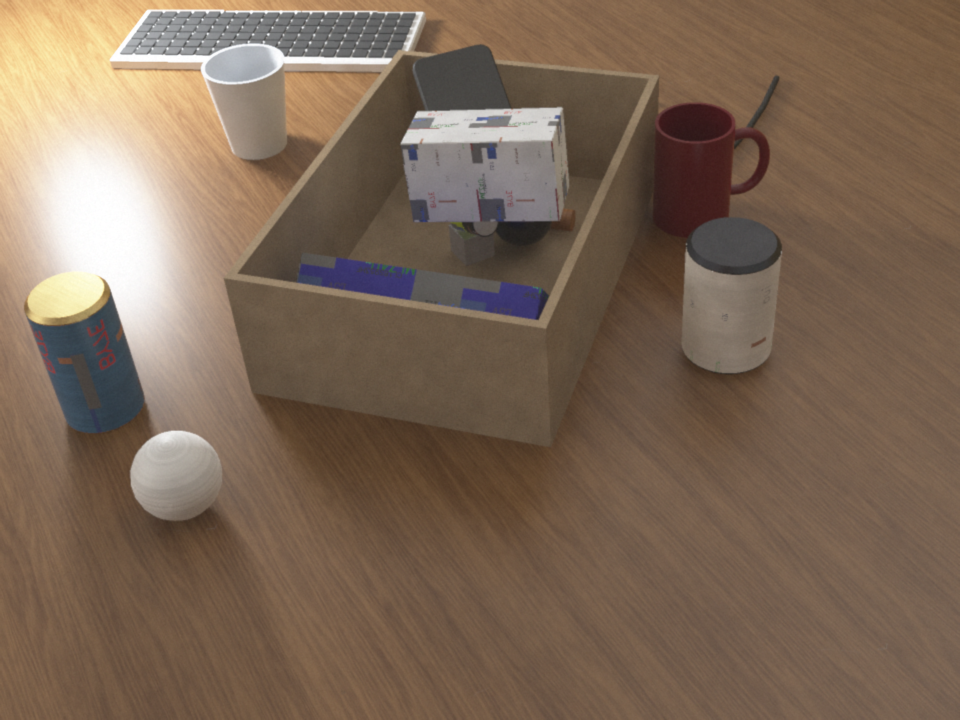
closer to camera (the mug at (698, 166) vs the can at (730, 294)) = can
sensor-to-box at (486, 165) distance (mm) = 1057
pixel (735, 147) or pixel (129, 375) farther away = pixel (735, 147)
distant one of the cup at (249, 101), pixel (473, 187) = cup at (249, 101)
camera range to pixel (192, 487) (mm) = 933
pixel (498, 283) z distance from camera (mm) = 1012
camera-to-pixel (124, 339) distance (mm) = 1026
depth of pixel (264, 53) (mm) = 1349
